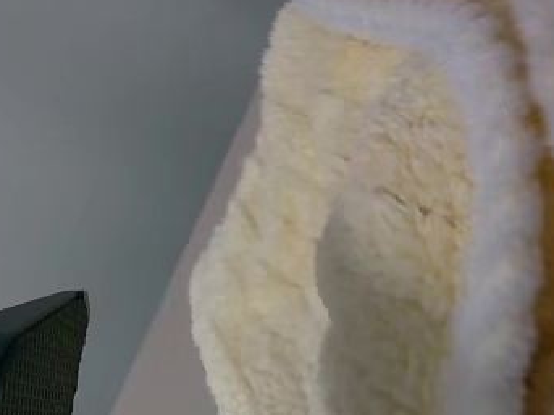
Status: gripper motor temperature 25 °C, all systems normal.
What's the length of the vector from the point at (520, 309) to the point near (435, 309) in cm?
The actual distance between the point at (520, 309) and the point near (435, 309) is close to 1.3 centimeters.
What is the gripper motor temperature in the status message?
25 °C
Q: distance between the point at (483, 86) and the point at (62, 404) in cm?
The straight-line distance between the point at (483, 86) and the point at (62, 404) is 6.9 centimeters.
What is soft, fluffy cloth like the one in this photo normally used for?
Drying or wiping things
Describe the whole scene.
Fluffy cream and pale yellow fabric fills much of the middle and right of the view, with whitish and brownish parts toward the right edge. The left side is a plain grey surface, and a dark, textured fingertip, probably the gripper's, pokes in at the lower left.
Is the point at (238, 207) more in the foreground than the point near (435, 309)?
no
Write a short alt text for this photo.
A close view of fluffy cream fabric beside a plain grey surface, with a dark textured tip in the lower left corner.
